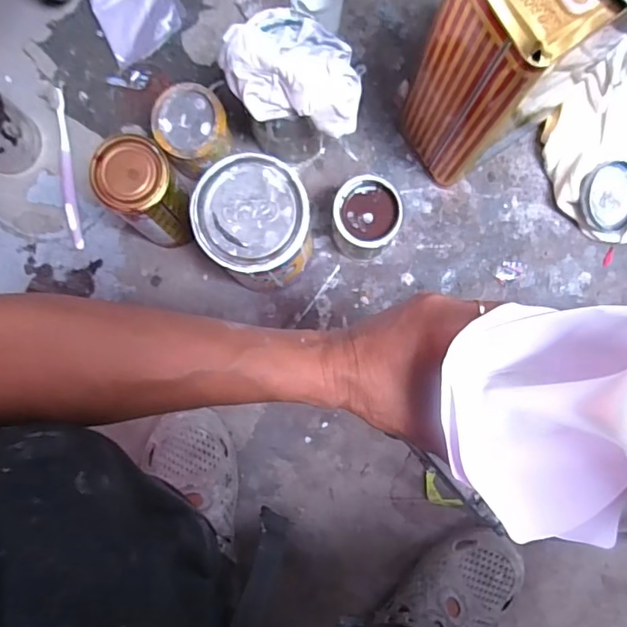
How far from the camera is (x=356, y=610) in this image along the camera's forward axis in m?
0.56

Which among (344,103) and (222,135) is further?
(222,135)

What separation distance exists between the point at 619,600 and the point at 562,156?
0.54 metres

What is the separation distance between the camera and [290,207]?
47.9cm

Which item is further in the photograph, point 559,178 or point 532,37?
point 559,178

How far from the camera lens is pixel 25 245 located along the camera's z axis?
2.037ft

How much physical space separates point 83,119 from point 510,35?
1.582 feet

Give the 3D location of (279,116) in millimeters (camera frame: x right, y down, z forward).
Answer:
(-31, -181, 508)

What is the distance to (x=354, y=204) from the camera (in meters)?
0.55

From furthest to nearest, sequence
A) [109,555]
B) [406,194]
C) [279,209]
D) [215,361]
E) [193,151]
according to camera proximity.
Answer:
[406,194], [193,151], [279,209], [215,361], [109,555]

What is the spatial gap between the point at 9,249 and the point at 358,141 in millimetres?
429

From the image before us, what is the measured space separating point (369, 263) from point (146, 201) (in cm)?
25.6

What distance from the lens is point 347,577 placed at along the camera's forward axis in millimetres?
570

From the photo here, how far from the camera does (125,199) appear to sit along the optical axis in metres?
0.48

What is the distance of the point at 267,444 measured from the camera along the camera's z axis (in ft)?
1.93

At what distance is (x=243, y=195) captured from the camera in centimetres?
48.5

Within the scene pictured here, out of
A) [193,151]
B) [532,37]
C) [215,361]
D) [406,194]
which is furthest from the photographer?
[406,194]

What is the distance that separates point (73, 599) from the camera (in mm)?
177

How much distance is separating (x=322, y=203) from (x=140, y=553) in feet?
1.57

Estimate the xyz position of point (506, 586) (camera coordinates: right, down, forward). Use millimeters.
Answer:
(216, 306, 520)

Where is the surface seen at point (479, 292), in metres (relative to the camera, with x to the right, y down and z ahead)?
(0.200, -0.022, 0.607)

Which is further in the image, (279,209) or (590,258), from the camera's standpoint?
(590,258)

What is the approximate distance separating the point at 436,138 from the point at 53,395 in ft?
1.55
